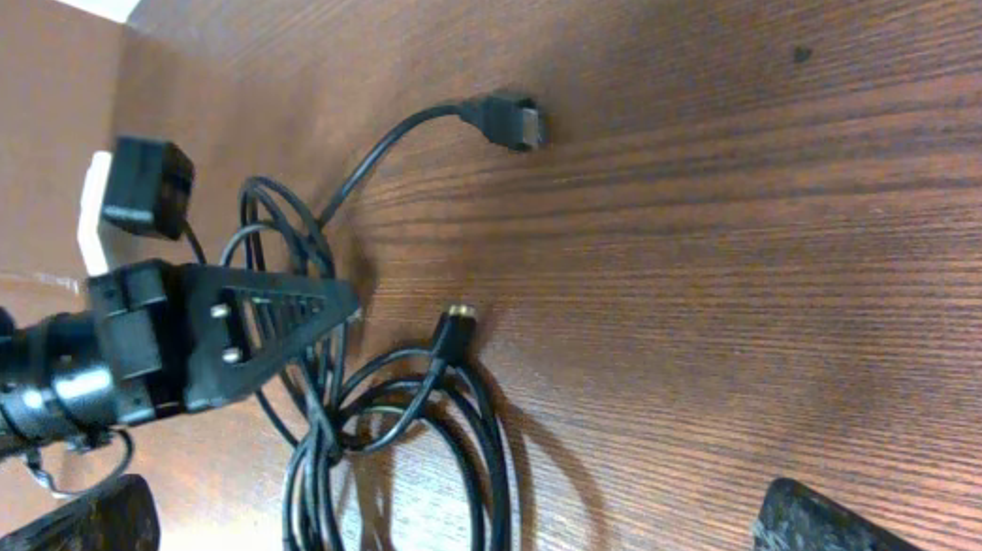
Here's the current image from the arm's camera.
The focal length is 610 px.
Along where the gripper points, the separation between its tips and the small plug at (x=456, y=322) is seventeen centimetres.
